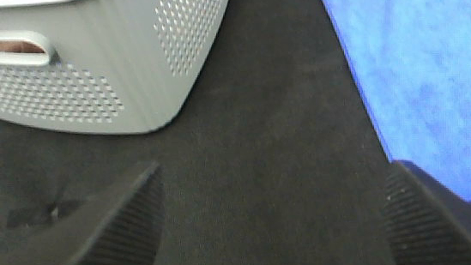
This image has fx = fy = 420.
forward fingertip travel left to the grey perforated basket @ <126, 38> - 0.237 meters
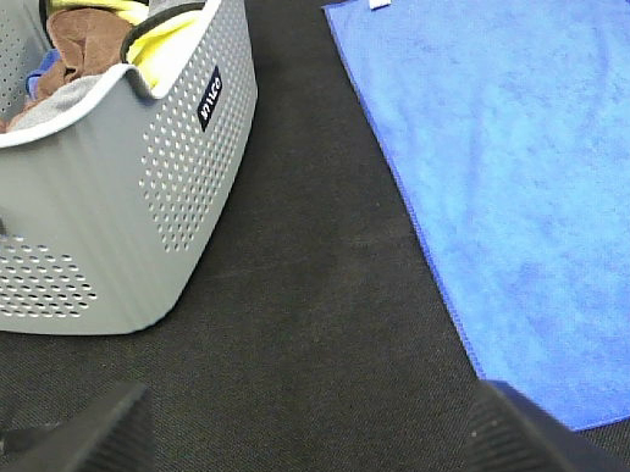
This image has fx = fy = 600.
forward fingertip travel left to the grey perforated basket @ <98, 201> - 0.236 meters
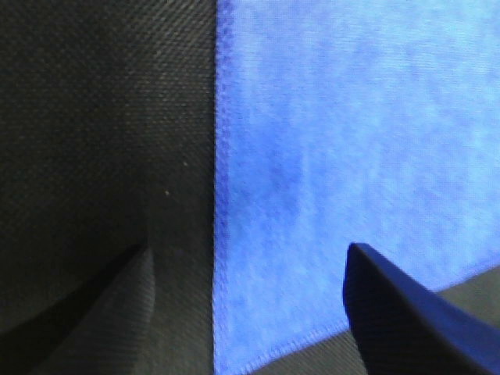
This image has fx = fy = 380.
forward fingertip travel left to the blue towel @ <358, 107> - 0.057 meters
